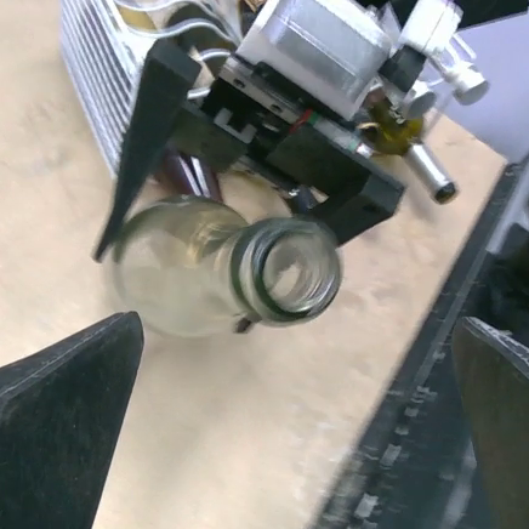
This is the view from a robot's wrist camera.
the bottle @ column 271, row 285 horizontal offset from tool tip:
6 mm to the left
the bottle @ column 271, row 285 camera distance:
142 mm
